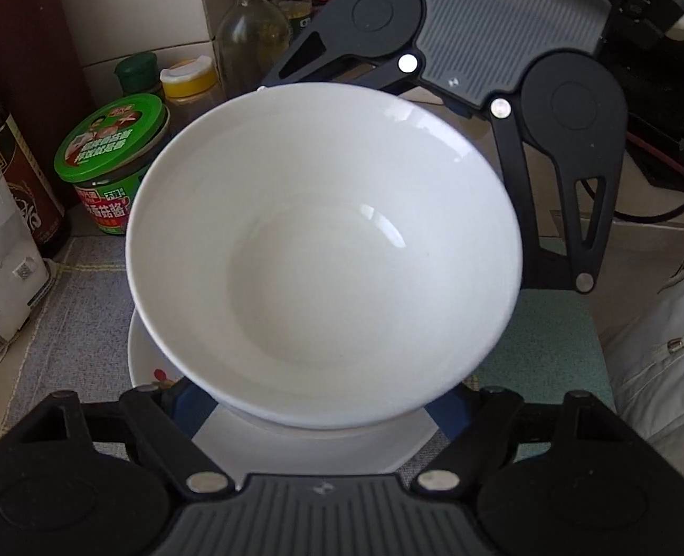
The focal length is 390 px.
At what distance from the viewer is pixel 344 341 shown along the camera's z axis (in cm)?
12.5

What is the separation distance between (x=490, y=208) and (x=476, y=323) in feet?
0.110

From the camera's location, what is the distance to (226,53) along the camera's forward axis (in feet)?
0.941

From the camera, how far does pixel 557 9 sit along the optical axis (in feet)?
0.321

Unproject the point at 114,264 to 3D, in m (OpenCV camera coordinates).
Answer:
(-0.179, -0.010, 0.276)

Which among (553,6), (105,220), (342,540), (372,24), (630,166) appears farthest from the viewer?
(630,166)

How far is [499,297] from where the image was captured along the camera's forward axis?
94 mm

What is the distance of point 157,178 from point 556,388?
234 mm

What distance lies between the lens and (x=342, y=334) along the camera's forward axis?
126 millimetres

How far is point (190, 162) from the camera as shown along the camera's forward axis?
11.5 cm

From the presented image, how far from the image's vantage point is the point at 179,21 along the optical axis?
0.280 metres

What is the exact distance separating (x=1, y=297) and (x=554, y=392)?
0.386 metres

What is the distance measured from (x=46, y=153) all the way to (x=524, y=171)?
0.351m

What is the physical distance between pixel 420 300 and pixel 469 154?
49 millimetres

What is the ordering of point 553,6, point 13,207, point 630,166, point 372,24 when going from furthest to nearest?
point 630,166
point 13,207
point 372,24
point 553,6

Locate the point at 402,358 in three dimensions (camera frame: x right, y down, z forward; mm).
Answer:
(18, 24, 114)

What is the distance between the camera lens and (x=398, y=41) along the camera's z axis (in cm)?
12.8

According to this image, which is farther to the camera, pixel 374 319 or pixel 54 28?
pixel 54 28

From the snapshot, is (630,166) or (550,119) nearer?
(550,119)

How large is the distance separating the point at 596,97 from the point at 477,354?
9.8 centimetres

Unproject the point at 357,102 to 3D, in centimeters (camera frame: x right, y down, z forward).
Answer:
(0.5, -5.9, 12.4)

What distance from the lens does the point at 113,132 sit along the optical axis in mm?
256
